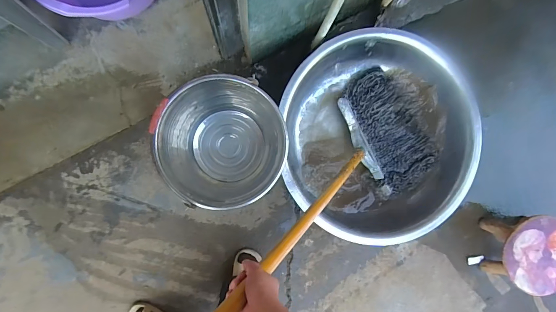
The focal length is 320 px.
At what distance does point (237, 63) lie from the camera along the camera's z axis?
1133 millimetres

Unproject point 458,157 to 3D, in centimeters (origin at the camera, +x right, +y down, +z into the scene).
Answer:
(59.8, 0.6, 105.9)

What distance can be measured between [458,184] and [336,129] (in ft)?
1.402

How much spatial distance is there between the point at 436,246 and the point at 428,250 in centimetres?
3.3

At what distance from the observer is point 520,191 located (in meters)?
1.230

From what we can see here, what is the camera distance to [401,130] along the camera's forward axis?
1.119 m

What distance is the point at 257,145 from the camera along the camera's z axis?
41.61 inches

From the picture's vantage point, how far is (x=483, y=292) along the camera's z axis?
1.208 m

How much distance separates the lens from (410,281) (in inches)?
45.45

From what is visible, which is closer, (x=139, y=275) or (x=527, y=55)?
(x=139, y=275)

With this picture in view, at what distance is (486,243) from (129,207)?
1.275 meters

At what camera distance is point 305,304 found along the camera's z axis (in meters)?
1.093

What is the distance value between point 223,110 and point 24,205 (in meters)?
0.693

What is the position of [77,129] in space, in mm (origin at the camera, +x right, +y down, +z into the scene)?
(-637, -84, 1014)

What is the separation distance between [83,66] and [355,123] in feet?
2.945

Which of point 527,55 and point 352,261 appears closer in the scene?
point 352,261

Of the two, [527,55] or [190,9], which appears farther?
[527,55]

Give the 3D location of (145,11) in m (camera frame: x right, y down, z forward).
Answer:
(-0.441, -0.483, 1.069)

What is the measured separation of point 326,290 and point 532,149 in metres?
0.984

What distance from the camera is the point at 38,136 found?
1010mm

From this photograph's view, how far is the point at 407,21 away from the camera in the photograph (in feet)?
3.773
